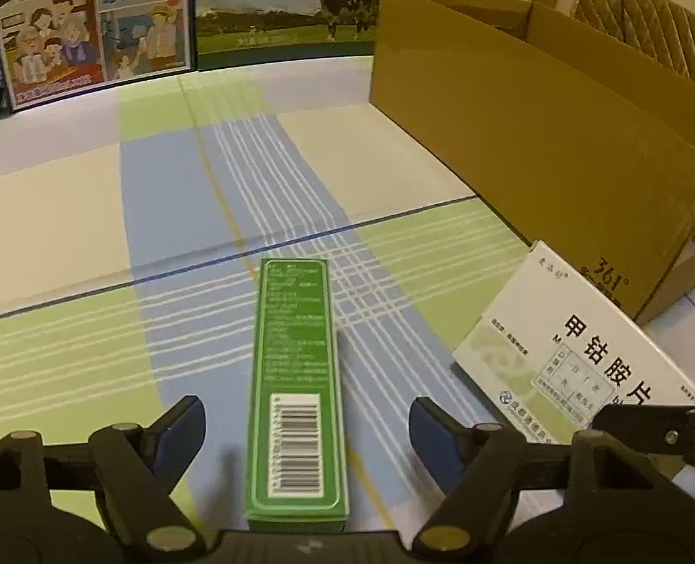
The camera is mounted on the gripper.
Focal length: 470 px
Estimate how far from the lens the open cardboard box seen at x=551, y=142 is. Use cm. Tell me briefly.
The open cardboard box seen at x=551, y=142 sits about 27.0 centimetres away.
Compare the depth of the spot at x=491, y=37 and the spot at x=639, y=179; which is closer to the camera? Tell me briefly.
The spot at x=639, y=179 is the nearer one.
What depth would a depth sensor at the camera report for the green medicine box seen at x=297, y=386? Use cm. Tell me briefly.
It's 14.9 centimetres away.
